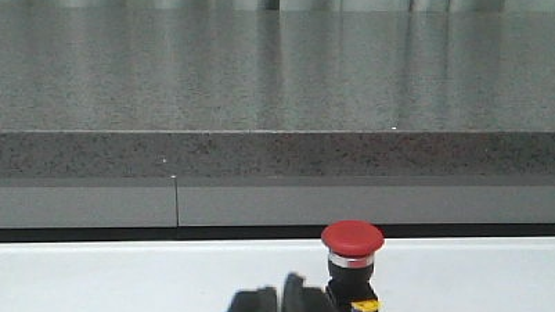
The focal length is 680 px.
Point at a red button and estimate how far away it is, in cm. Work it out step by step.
Location: (349, 237)
Edge pixels: (321, 239), (384, 239)
Span in the image = 384 - 321 = 63 px
True span: about 3.8 cm
Depth = focal length * true span / span in the image = 680 * 3.8 / 63 = 41.0 cm
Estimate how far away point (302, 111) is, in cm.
59.0
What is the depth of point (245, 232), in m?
0.587
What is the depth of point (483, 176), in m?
0.569
